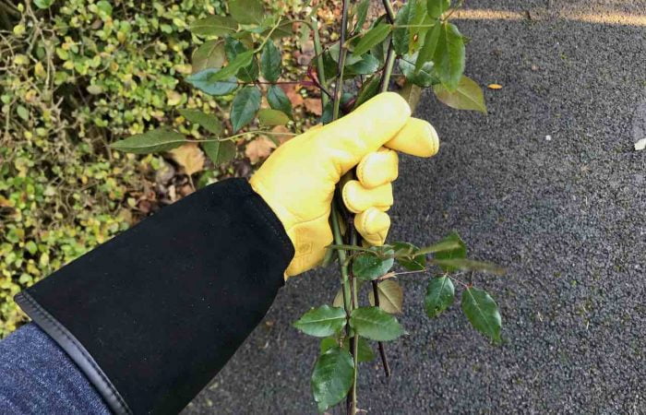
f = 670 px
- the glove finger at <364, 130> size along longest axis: 3.3 in
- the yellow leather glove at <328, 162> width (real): 4.6 in
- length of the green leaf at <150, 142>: 2.5 in
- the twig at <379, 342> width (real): 0.2 in
